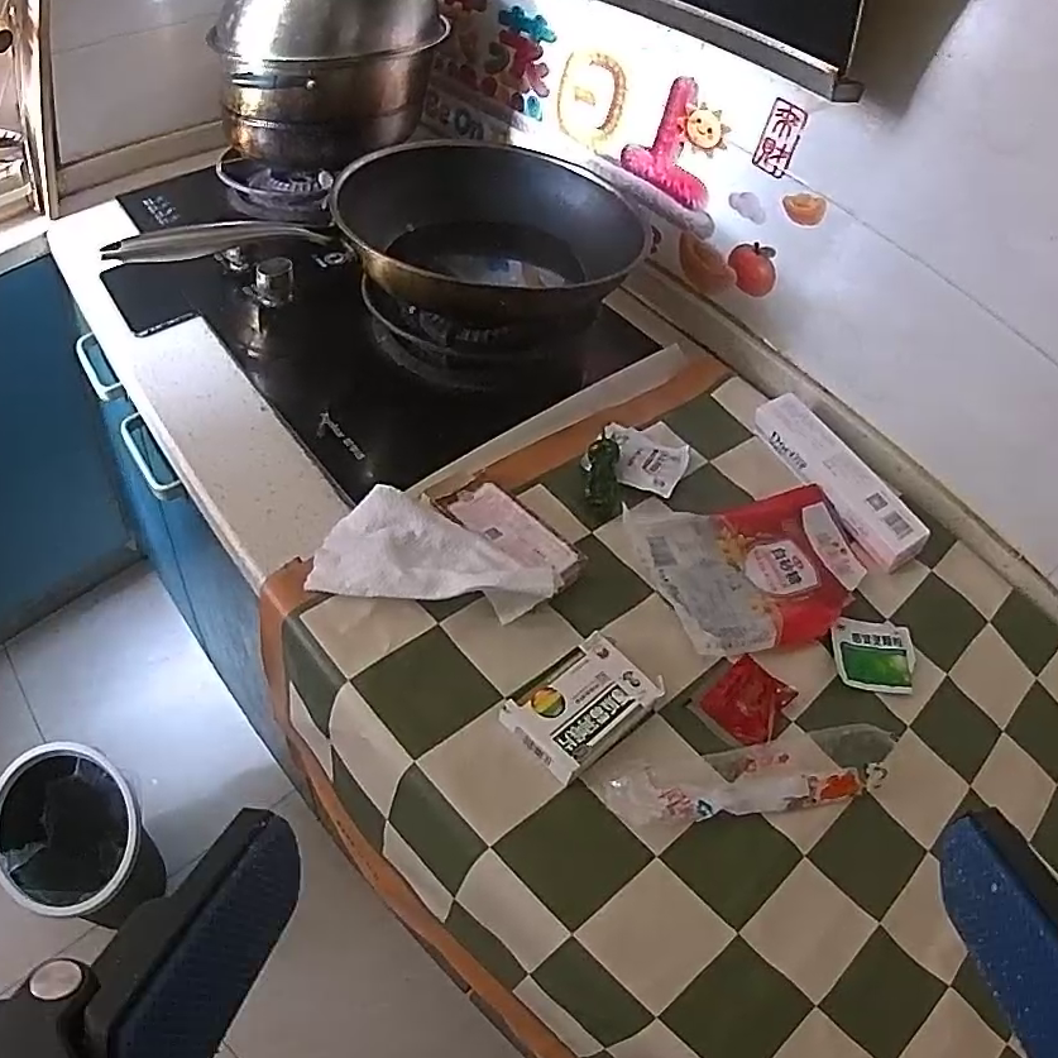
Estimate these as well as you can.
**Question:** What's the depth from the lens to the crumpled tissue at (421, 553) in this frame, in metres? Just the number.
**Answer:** 0.552

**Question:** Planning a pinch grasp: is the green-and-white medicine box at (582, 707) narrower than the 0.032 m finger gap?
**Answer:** no

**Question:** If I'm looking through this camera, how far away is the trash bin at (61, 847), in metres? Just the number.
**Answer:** 0.882

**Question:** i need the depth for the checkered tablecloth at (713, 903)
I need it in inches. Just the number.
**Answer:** 18.6

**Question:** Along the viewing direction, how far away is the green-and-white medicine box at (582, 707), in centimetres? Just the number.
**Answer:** 51.4

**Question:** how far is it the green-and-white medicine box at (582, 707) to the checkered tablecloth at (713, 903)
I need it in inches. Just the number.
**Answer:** 6.2

